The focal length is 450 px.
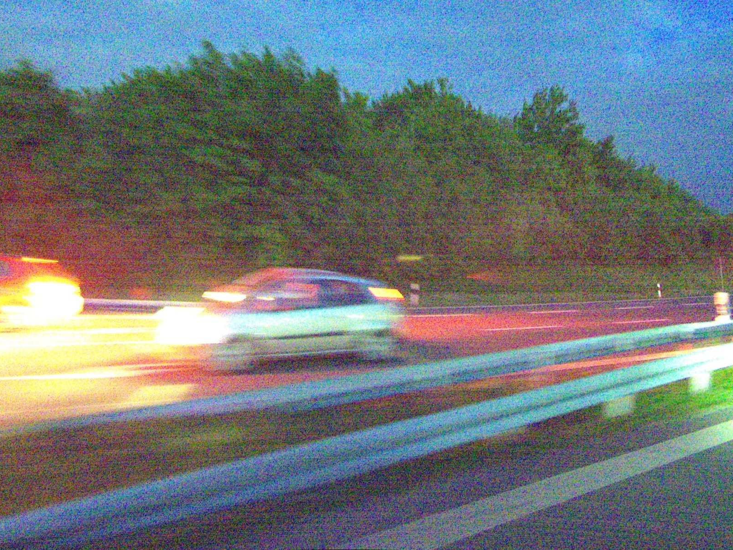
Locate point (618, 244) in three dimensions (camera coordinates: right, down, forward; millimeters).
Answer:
(20480, -2400, 37705)

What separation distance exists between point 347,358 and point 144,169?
19.7 m

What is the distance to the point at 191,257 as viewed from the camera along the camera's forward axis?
2248cm

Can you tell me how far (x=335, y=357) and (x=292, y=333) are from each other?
143cm

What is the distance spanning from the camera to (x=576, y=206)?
4021 cm

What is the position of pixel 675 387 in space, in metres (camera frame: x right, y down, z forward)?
(4.74, 1.67, 7.14)

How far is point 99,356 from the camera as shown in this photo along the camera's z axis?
275 inches

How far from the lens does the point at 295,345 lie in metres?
6.73

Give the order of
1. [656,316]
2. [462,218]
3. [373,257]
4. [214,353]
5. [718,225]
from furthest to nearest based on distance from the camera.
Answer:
[718,225], [462,218], [373,257], [656,316], [214,353]

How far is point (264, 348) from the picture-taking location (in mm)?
6569

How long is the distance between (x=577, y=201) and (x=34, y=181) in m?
38.2

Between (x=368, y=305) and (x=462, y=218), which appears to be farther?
(x=462, y=218)

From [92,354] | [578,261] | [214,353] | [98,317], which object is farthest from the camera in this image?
[578,261]

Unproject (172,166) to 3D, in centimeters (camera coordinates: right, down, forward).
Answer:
(-1029, -549, 2341)

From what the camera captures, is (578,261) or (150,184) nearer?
(150,184)

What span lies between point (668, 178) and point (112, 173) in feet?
220

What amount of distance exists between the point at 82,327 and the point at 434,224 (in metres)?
20.5

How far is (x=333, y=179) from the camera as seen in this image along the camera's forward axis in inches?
1068

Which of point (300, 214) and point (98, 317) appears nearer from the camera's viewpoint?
point (98, 317)

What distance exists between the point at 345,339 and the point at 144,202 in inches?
768

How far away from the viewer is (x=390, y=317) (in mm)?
7674

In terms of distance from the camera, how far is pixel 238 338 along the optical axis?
6.31m

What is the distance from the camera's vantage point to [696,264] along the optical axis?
44.5 meters
